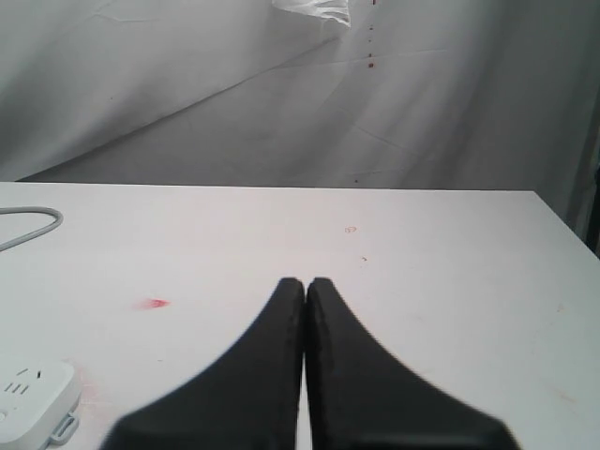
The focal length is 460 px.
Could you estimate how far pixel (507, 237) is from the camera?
About 57.6cm.
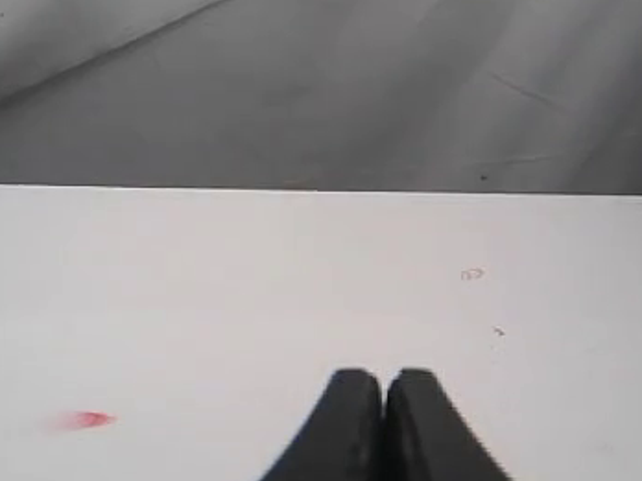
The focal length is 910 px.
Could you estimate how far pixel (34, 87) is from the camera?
About 98.1cm.
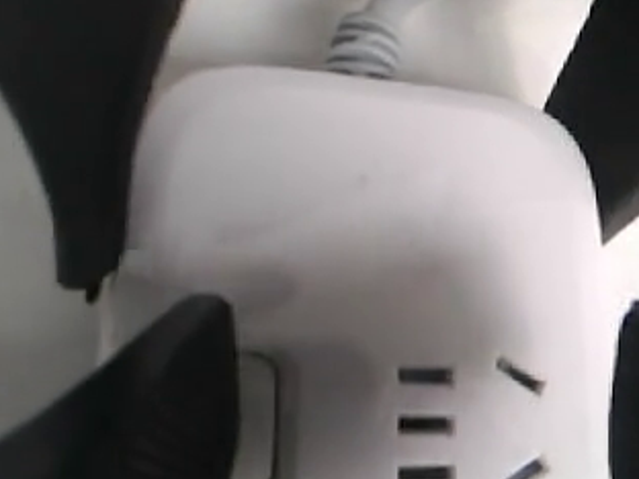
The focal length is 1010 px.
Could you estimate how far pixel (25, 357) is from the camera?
About 15.5cm.
